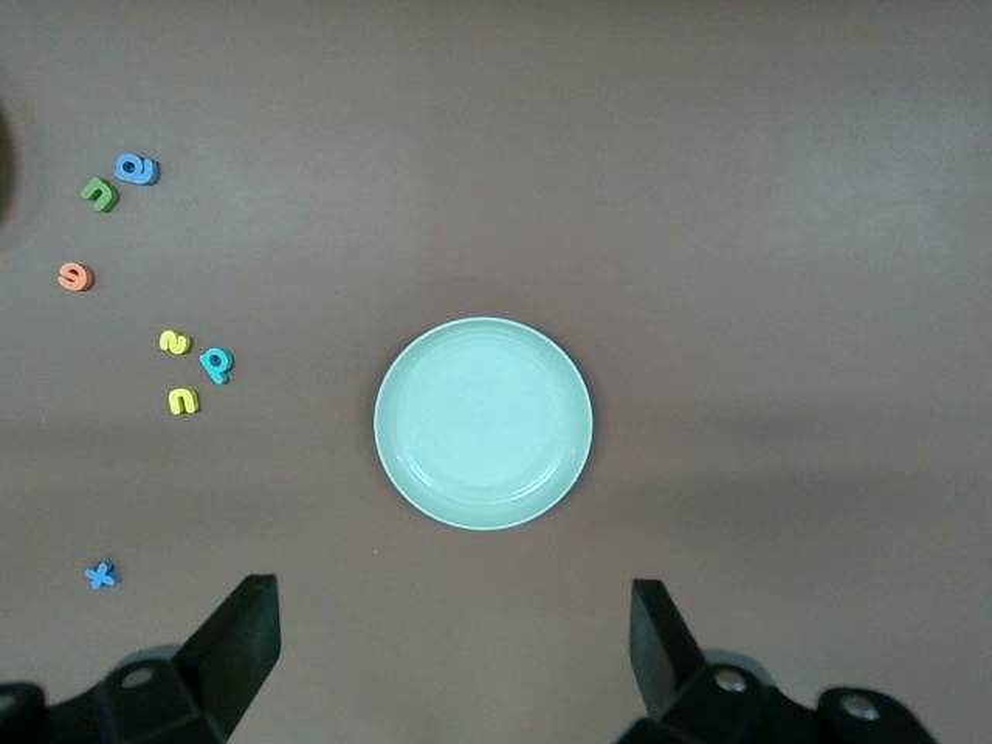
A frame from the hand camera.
Along the approach direction, how far is the green plate near column 482, row 423 past the fingertips in meters? Digits only.
Answer:
0.40
